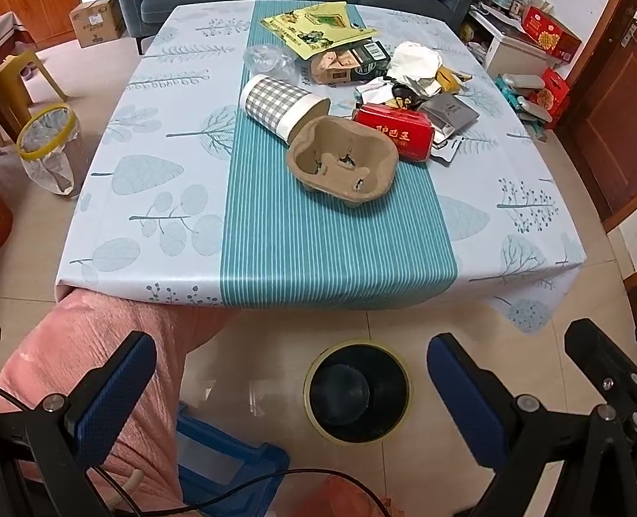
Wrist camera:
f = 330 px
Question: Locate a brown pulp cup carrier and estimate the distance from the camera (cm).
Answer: (x=343, y=163), 36.4 centimetres

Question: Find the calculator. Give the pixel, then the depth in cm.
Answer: No calculator in this image.

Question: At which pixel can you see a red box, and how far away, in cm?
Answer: (x=400, y=136), 34.7 centimetres

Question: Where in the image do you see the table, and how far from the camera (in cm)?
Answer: (x=164, y=201), 32.0 centimetres

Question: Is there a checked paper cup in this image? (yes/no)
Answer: Yes.

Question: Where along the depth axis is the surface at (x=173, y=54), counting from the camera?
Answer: About 44.2 centimetres.

